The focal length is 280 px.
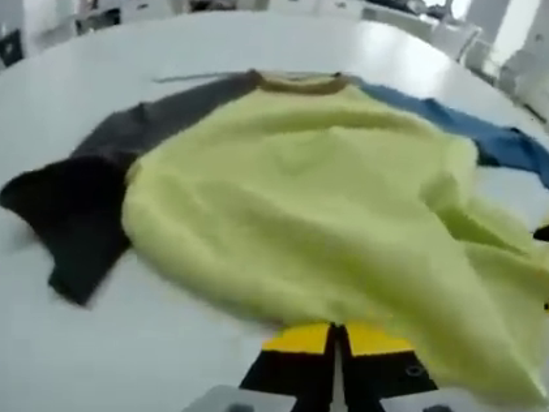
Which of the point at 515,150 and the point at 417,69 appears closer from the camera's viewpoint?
the point at 515,150

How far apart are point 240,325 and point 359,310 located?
0.058 meters

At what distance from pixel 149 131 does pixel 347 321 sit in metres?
0.224

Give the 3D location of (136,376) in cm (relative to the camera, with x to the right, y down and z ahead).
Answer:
(-7.4, 8.1, 10.6)

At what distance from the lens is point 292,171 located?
20.2cm

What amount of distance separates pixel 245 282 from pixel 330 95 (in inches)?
9.54

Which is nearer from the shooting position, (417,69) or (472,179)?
(472,179)

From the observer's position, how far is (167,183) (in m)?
0.181

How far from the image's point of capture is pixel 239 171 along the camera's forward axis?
0.199m

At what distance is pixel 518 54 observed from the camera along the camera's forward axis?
1.938 meters

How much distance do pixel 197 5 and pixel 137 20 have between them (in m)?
2.367

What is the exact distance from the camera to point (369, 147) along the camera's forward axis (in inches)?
8.82

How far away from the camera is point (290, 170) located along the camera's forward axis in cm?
20.3

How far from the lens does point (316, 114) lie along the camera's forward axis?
251 mm

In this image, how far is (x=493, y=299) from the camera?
5.03 inches

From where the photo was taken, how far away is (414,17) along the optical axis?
6.233 feet

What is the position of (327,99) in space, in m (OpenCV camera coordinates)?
(0.055, -0.117, 0.284)

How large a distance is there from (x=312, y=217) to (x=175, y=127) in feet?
0.531

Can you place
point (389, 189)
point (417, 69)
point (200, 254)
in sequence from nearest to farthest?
1. point (200, 254)
2. point (389, 189)
3. point (417, 69)

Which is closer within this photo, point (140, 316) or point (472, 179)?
point (140, 316)

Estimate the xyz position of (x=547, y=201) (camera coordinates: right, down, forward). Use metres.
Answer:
(0.314, -0.006, 0.206)

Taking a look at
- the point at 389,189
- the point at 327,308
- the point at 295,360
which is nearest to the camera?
the point at 295,360

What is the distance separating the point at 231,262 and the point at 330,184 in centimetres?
8.8
